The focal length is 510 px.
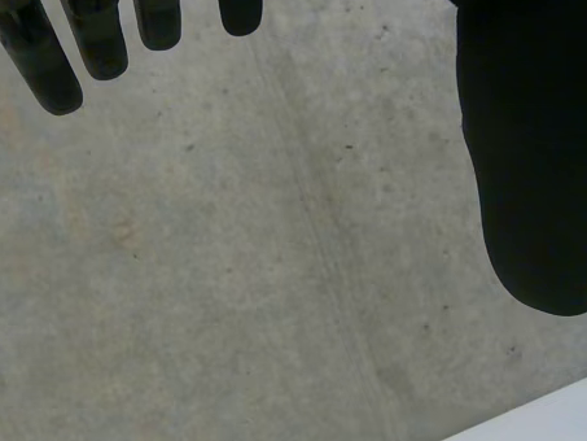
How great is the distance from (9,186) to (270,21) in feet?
1.344

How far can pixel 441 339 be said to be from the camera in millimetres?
725

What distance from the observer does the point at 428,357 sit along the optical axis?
2.358ft

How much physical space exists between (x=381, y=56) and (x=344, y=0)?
0.095m

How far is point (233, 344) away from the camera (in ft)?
2.175

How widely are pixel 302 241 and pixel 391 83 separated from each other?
262mm

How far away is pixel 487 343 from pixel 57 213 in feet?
2.016

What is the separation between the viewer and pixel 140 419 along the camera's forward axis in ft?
2.066

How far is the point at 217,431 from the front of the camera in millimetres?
649

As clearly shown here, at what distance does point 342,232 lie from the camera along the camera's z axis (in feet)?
2.317

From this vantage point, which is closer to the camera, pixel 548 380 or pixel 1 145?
pixel 1 145

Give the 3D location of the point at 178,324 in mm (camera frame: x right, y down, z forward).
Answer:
(-150, 135, 649)

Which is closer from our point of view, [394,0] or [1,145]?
[1,145]

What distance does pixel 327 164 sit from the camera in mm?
709

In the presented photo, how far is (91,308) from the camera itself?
0.628 m

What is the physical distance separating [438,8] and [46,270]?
0.660m

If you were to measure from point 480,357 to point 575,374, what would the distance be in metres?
0.153

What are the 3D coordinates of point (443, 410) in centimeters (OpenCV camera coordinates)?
(20.8, 26.4, 71.7)

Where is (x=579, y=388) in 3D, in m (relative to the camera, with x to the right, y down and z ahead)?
(0.402, 0.237, 0.738)

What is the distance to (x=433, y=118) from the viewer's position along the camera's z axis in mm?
748
